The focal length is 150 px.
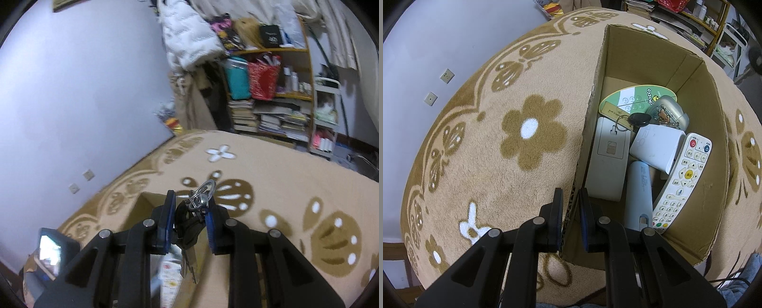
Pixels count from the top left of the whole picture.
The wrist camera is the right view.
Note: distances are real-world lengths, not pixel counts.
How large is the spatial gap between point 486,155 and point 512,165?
0.060m

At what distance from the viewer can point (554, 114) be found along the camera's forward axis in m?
0.220

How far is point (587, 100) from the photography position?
0.714 ft

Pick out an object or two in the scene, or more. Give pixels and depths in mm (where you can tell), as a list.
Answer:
- ring [640,119]
- white remote [684,180]: 123 mm
- cloth-covered table [482,147]: 226 mm
- pale blue tube [640,192]: 138 mm
- white adapter [655,149]: 148 mm
- open cardboard box [714,133]

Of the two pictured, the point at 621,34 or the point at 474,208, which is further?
the point at 474,208

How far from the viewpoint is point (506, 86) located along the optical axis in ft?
0.844

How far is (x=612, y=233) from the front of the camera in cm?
6.5

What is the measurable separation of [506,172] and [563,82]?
0.586 feet

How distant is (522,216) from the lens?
0.625ft

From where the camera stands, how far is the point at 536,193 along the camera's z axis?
196mm

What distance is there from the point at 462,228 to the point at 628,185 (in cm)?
29.1

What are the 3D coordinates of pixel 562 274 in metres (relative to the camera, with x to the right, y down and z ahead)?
(-0.012, 0.181, 0.166)

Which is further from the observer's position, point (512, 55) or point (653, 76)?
point (512, 55)

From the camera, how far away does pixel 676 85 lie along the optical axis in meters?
0.175

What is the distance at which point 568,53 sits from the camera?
0.835ft

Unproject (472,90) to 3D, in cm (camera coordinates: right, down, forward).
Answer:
(-25.2, -16.5, 28.5)

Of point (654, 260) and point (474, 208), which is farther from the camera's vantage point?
point (474, 208)

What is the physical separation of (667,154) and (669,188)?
37 mm
